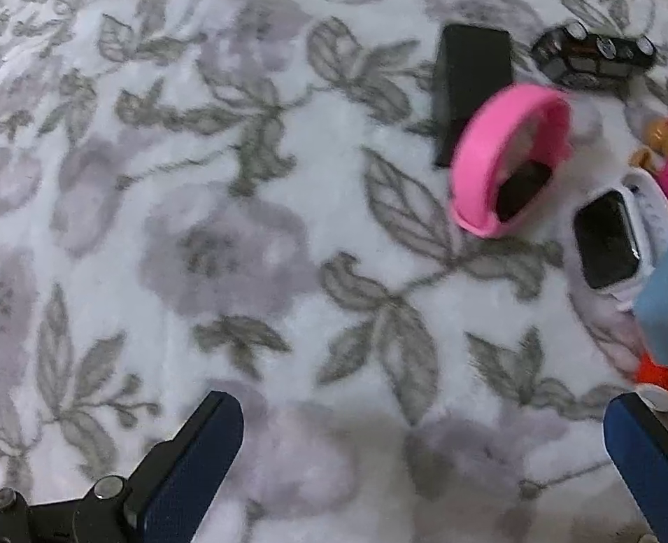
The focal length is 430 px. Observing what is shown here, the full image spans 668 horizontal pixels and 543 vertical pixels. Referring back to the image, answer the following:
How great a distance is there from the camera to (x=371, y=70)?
0.192 m

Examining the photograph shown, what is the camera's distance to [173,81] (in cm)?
19.9

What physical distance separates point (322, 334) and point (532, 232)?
93 mm

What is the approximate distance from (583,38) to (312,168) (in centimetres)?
14.5

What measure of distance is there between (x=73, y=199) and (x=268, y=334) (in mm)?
124

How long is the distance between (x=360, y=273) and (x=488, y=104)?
7.8 cm

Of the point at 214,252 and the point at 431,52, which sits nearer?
the point at 214,252

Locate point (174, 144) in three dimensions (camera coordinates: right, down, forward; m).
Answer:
(-0.076, -0.058, 0.186)

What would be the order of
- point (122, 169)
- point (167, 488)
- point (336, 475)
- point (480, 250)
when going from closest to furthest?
point (167, 488) → point (336, 475) → point (480, 250) → point (122, 169)

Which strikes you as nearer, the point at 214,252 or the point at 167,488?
the point at 167,488

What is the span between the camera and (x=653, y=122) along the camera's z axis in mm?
166

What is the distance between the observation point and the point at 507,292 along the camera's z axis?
15.5cm

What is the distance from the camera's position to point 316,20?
20.6 cm

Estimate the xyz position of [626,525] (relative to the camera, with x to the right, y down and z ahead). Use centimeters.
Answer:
(11.1, 10.5, 12.0)

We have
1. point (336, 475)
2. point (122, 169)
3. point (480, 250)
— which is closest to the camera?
point (336, 475)

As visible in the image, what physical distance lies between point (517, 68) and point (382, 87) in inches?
2.93

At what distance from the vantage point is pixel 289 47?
20.0cm

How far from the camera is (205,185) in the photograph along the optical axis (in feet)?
0.582

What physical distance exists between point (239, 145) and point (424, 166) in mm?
82

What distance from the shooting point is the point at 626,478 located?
0.080 meters

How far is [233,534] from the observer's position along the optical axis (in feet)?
0.439

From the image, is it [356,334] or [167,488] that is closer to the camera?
[167,488]

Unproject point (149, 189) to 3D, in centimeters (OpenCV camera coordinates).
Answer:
(-8.5, -3.6, 17.9)
